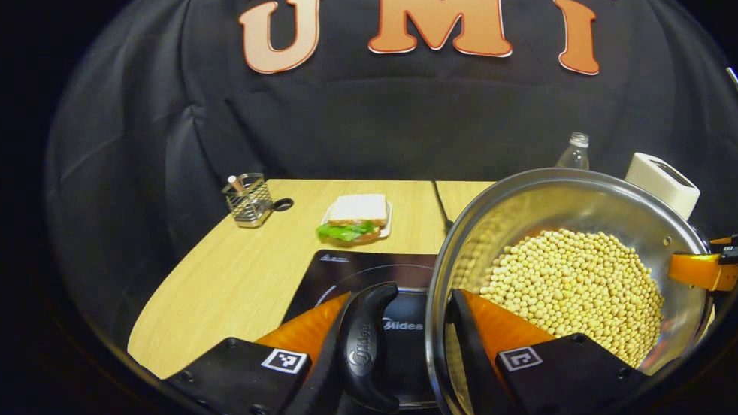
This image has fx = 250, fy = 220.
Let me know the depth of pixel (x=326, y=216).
50.9 cm
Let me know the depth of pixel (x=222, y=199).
74.5 cm
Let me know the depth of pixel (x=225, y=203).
75.6 cm
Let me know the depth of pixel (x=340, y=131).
63.3 cm
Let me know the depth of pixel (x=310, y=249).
43.2 cm
